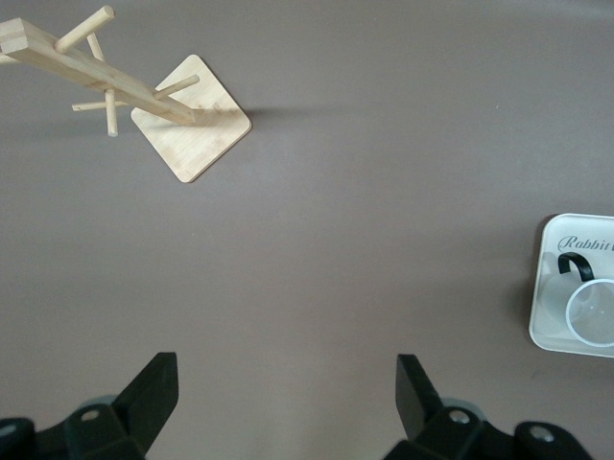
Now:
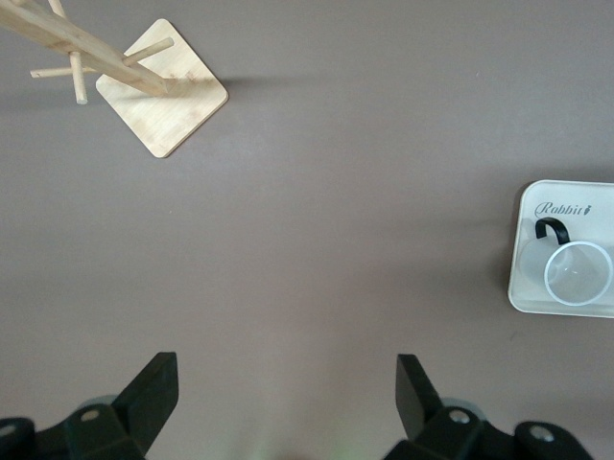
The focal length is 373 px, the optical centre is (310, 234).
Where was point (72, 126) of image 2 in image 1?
[107, 152]
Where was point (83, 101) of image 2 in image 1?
[114, 133]
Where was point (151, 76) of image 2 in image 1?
[180, 107]
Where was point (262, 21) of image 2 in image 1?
[286, 56]
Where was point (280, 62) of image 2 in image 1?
[302, 94]
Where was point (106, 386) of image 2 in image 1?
hidden
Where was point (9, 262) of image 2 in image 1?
[44, 276]
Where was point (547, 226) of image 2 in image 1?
[570, 261]
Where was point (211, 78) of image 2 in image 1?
[236, 108]
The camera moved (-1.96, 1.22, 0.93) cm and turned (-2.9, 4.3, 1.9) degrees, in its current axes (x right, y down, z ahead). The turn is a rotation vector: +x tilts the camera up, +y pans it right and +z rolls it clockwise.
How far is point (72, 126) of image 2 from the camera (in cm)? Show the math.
In image 1: (107, 152)
Lens distortion: small
Corrected for the turn = (107, 152) rotated by (2.9, -4.3, -1.9) degrees = (63, 135)
Disparity in x = 63 - 72 = -9 px, too small to triangulate
Estimated depth ≈ 61.9 cm
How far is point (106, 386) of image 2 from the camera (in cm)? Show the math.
In image 1: hidden, so can't triangulate
Estimated depth ≈ 68.9 cm
